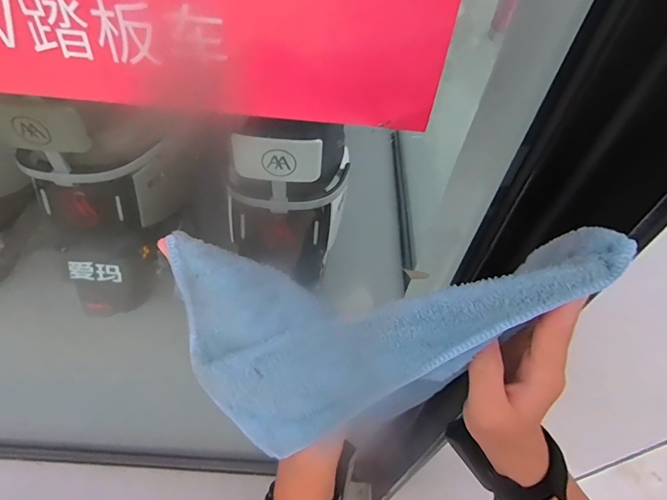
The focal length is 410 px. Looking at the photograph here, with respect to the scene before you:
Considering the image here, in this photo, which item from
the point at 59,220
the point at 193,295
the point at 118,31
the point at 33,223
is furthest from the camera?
the point at 33,223

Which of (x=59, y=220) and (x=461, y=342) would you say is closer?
(x=461, y=342)

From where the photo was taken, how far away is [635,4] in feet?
0.947

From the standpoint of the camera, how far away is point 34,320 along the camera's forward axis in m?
1.678

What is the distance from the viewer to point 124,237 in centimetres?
131.8

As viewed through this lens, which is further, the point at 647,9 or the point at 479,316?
the point at 647,9

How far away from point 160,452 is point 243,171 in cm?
102.7

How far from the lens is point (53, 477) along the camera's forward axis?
1239mm

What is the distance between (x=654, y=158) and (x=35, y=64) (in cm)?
53.3

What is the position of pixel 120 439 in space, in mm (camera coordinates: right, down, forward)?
(-708, 627, 1351)

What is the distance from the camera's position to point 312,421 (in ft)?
0.903

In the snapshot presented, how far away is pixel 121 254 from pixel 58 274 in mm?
593

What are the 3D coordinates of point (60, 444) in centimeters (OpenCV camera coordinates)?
(-86.8, 61.8, 129.3)

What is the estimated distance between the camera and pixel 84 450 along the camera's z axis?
4.243ft

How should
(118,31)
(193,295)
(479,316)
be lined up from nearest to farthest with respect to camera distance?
(479,316), (193,295), (118,31)

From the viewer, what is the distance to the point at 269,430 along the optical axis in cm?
28.3

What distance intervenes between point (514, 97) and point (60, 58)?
52.4cm

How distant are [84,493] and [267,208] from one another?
1041 millimetres

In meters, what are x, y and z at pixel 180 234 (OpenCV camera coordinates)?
(-0.101, -0.010, 0.268)

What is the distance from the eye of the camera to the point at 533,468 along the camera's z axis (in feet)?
1.050

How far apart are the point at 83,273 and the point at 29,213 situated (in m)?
0.520

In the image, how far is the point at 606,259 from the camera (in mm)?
233

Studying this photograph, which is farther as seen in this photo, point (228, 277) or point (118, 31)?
point (118, 31)
